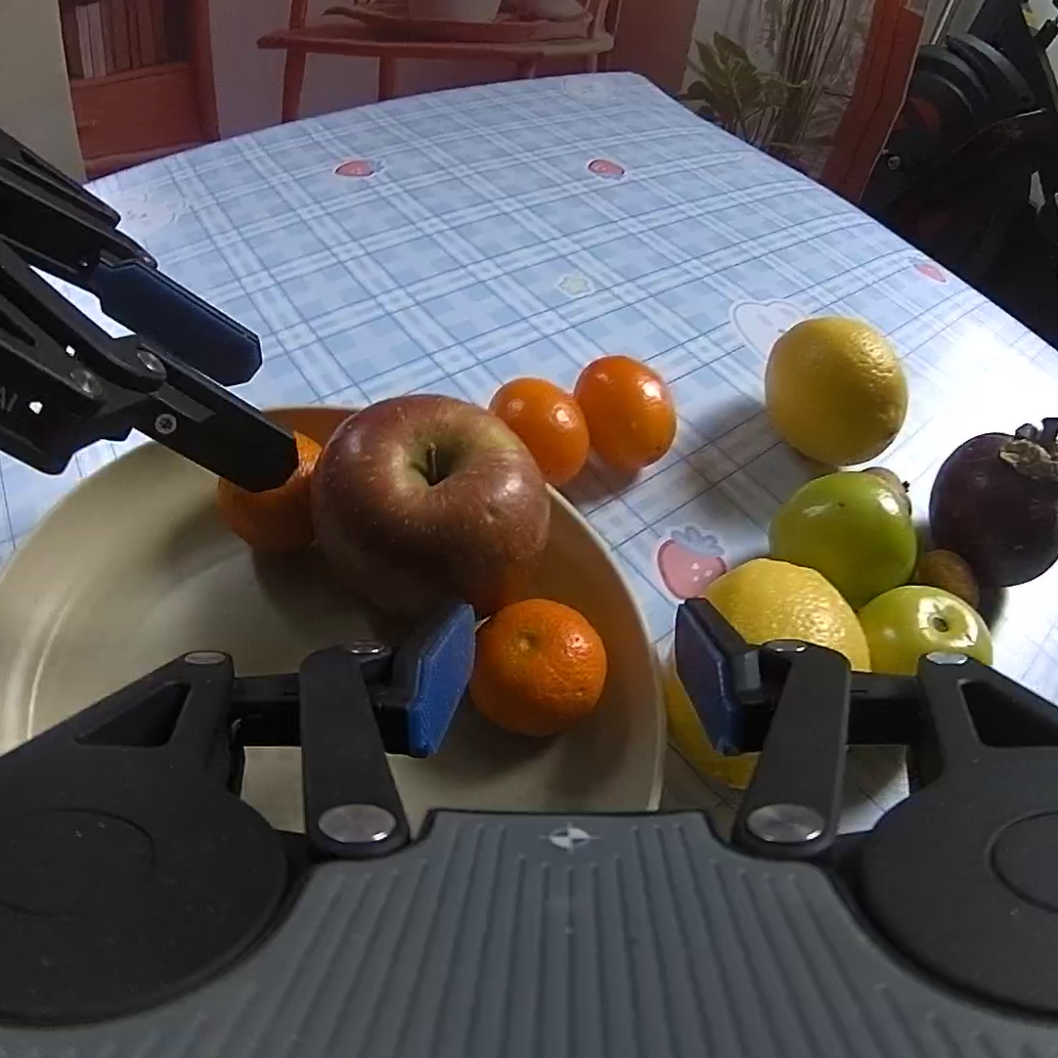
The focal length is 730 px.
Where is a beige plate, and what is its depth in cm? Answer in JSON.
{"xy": [132, 576], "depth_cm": 19.3}
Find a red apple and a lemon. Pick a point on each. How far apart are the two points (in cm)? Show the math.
Red apple: at (430, 501), depth ≈ 17.2 cm
Lemon: at (832, 374), depth ≈ 25.2 cm
Difference in the image plane ≈ 13.3 cm
Depth difference = 25.2 − 17.2 = 8.0 cm
Straight-line distance = √(difference in the image plane² + depth difference²) = √(13.3² + 8.0²) = 15.5 cm
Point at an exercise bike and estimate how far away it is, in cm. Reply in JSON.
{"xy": [979, 179], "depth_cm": 97.2}
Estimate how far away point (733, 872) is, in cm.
4.9
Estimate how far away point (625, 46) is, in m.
0.886
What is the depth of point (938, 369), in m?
0.345
